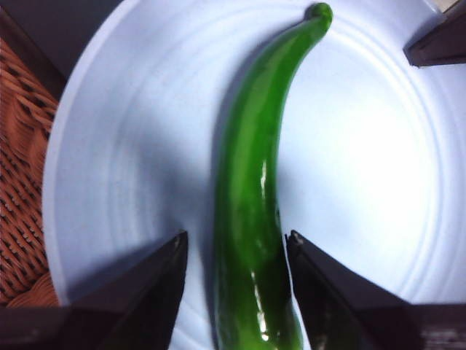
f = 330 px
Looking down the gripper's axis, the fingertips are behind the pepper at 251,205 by 1 cm.
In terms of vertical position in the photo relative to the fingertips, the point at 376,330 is further down.
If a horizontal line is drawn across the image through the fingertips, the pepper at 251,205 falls above it.
